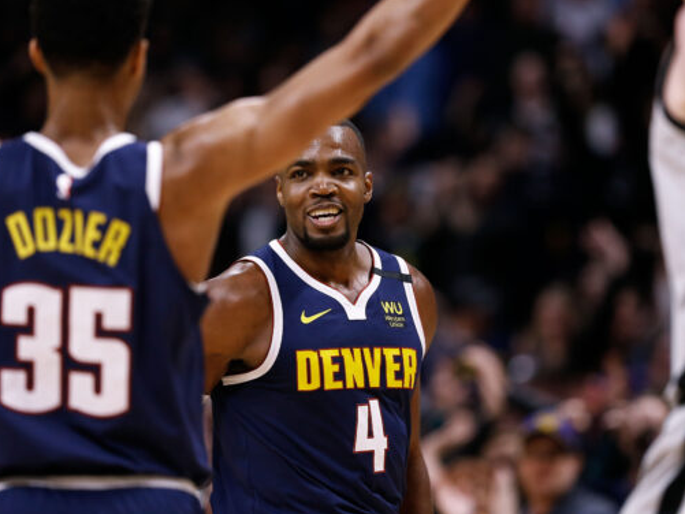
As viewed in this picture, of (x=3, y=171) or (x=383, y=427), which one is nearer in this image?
(x=3, y=171)

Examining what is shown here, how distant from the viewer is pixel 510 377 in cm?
2076

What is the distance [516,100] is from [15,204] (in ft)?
62.9

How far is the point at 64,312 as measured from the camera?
6.18m

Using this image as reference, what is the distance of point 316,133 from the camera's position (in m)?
6.35

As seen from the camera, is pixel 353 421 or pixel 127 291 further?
pixel 353 421

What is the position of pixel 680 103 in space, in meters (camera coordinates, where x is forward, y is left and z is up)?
(5.87, -0.79, 0.36)

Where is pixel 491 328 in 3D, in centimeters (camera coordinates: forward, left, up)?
(2279, -136, -65)

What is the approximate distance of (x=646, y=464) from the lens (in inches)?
241

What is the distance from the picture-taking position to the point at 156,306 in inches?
247

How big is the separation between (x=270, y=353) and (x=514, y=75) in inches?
620

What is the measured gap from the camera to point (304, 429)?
9.67m

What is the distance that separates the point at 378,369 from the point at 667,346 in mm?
9047

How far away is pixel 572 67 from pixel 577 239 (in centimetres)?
214

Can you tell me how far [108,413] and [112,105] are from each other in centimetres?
87

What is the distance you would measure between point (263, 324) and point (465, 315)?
1248 centimetres

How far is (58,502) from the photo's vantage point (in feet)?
20.2

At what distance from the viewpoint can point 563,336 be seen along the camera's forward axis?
20.1m

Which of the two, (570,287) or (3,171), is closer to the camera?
(3,171)

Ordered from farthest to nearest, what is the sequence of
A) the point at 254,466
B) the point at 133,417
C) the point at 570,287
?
the point at 570,287, the point at 254,466, the point at 133,417

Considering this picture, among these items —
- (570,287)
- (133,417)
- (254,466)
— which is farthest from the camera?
(570,287)

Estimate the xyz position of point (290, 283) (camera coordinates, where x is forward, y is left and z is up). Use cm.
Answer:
(1012, 21, -11)

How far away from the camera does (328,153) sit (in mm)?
10586
